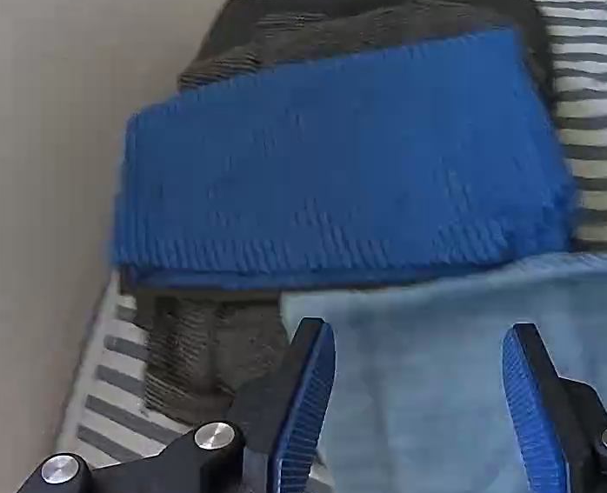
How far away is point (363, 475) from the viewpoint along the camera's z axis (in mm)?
228

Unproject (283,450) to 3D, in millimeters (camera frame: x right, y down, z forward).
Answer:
(-4, 32, 81)

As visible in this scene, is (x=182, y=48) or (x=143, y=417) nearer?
(x=143, y=417)

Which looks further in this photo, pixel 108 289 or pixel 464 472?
pixel 108 289

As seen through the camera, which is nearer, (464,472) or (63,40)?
(464,472)

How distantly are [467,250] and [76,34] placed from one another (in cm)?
30.7

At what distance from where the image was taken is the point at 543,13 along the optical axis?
355 millimetres

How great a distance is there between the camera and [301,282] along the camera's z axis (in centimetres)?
24.4

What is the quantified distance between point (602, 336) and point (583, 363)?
0.015m

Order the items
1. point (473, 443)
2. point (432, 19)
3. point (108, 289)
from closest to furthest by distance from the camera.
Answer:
point (473, 443) → point (432, 19) → point (108, 289)

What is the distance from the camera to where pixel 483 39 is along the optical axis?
0.793ft

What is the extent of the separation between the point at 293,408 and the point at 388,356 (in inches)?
5.36

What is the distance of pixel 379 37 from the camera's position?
0.917 ft

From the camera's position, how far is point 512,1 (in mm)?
336

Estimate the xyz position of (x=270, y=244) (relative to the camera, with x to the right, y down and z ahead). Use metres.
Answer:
(-0.016, -0.001, 0.252)

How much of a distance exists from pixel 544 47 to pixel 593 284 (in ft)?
0.665

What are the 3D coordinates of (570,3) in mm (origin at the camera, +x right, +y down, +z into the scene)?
(204, -192, 352)

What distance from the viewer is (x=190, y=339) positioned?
266 millimetres

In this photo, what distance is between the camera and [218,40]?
0.376 m

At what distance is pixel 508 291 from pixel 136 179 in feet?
0.655

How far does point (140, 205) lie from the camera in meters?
0.277

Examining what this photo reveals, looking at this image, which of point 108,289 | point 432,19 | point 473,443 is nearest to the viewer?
point 473,443

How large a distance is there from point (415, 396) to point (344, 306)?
0.160 ft
